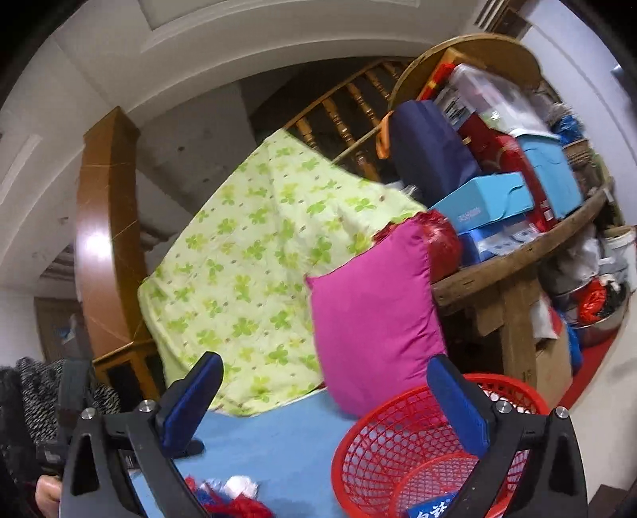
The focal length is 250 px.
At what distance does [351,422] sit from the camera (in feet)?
1.68

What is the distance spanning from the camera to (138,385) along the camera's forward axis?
0.90 m

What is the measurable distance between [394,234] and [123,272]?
1.40 m

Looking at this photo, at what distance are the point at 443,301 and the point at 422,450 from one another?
0.844 feet

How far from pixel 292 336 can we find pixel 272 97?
3182mm

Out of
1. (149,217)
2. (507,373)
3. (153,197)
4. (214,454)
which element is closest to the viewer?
(507,373)

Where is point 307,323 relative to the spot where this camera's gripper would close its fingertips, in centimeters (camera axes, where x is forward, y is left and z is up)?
(92.6, 6.4, -14.7)

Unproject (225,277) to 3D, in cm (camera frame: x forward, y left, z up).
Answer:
(117.6, 49.3, 2.0)

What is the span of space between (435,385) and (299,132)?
169.1 cm

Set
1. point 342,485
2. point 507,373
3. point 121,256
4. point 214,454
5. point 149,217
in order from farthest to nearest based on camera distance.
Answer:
point 149,217 > point 121,256 > point 214,454 > point 507,373 > point 342,485

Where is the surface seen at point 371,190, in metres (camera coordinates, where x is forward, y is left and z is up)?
(0.784, -0.166, 0.310)

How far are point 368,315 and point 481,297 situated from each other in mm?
259

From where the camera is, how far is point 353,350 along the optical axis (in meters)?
0.45

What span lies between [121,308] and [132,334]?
0.481 ft

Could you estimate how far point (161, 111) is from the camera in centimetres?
138.1

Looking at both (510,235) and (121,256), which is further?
(121,256)

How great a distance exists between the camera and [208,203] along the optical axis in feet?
4.14

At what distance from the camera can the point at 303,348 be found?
1038 mm

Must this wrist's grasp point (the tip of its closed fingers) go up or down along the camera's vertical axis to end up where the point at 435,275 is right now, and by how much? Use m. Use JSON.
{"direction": "up", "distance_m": 0.049}

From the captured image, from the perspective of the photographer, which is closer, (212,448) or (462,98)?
(212,448)

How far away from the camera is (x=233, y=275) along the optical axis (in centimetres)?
117.9

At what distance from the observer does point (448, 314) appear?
424 millimetres

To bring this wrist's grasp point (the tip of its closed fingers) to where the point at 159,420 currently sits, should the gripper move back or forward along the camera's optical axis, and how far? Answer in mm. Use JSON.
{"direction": "back", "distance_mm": 69}

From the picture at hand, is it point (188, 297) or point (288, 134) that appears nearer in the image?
point (188, 297)

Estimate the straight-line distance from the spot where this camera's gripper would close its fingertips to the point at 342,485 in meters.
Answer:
0.17

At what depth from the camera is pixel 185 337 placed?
1.08 m

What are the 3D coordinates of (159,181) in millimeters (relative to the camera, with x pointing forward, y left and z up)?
(2436, 2079, 1277)
